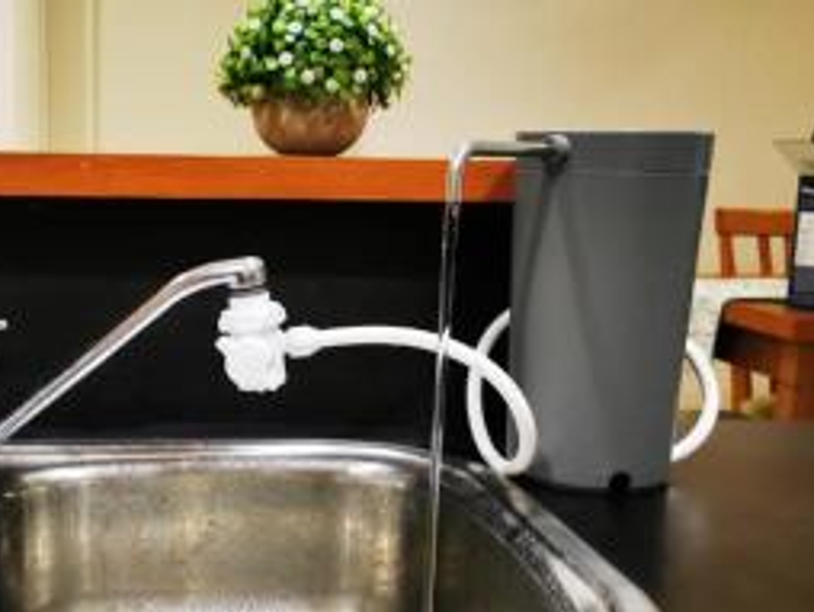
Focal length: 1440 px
Work out how far the black lid on filter located at [632, 152] is from the point at [200, 466].
It comes to 0.383 m.
Judging from the image, how far is the point at [209, 184] from the gray filter housing located at [607, 299]?
Approximately 0.299 m.
Taking depth into account, what's the distance between the point at [81, 568] and the point at [325, 552]?
Around 0.183 m.
In this photo, does the gray filter housing lie less than 0.6 m from the point the shot was taken from?
no
Camera-to-point at [200, 466] range?
Looks like 1.083 m.
depth of the black lid on filter
Estimated at 0.949 m.
